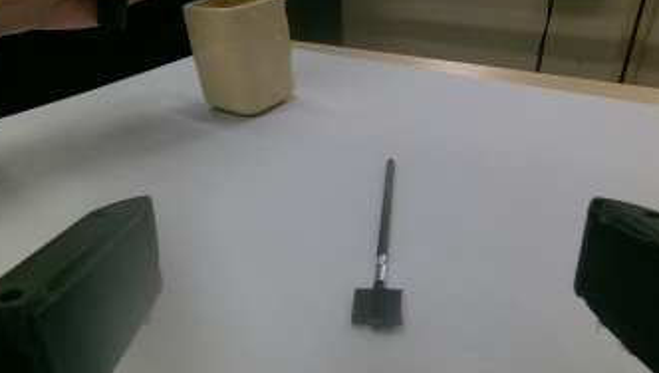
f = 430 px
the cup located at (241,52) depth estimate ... 40.7 cm
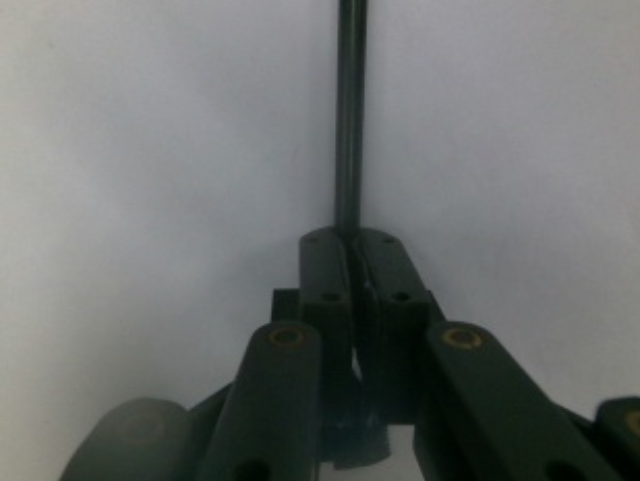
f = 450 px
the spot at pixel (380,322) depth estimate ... 7.5 cm
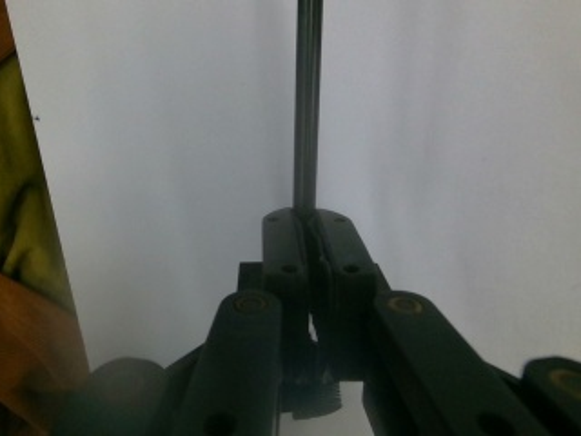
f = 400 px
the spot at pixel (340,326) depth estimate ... 7.9 cm
